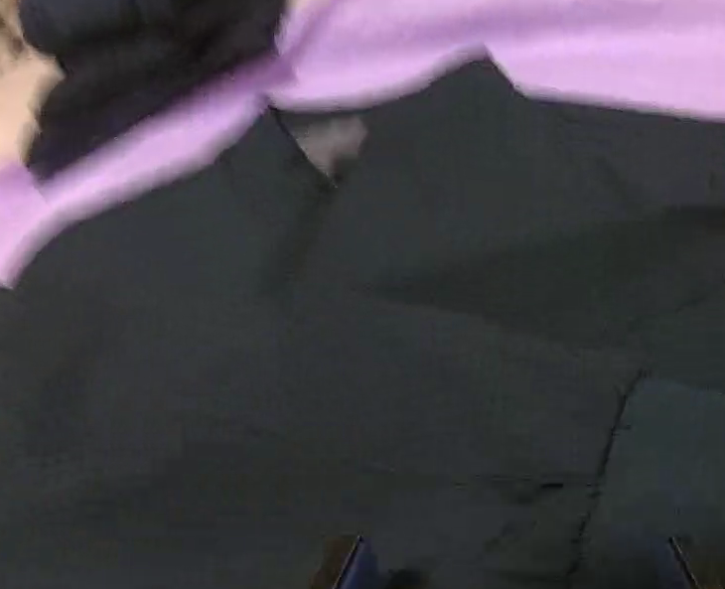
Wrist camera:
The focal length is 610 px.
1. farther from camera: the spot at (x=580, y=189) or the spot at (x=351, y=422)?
spot at (x=580, y=189)
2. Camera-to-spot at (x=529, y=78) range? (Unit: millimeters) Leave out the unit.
364
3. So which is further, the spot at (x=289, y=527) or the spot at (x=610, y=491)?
spot at (x=289, y=527)
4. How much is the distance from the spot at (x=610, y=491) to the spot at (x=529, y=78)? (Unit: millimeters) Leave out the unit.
297
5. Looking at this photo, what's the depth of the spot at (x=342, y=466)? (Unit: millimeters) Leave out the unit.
178
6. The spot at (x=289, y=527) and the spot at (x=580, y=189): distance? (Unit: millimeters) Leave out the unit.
172
